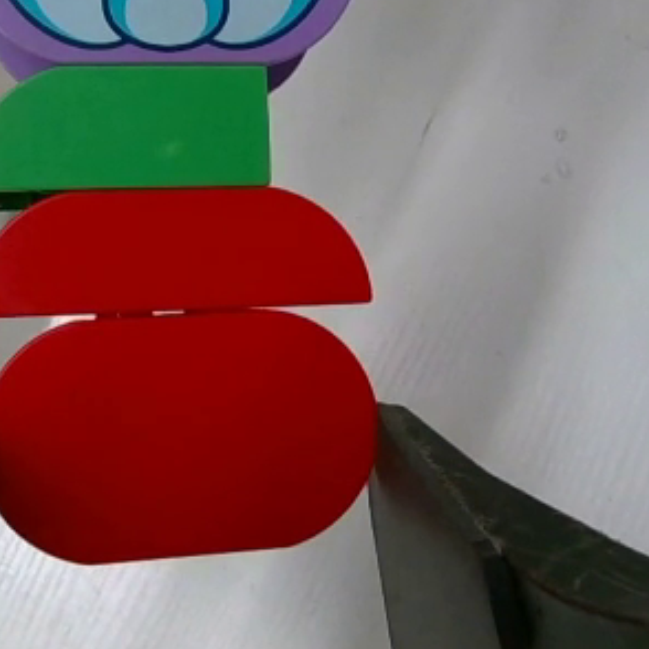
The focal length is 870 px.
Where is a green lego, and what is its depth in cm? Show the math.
Position in the image: (78, 129)
Edges: (110, 67), (121, 188)
Size in pixels = √((121 - 110)² + (188 - 67)²) = 121 px
Actual size ≈ 1.9 cm
Distance from the camera = focal length × actual size / size in pixels = 870 × 1.9 / 121 = 13.7 cm
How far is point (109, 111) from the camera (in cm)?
13.1
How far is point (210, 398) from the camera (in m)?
0.133
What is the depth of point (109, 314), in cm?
13.2
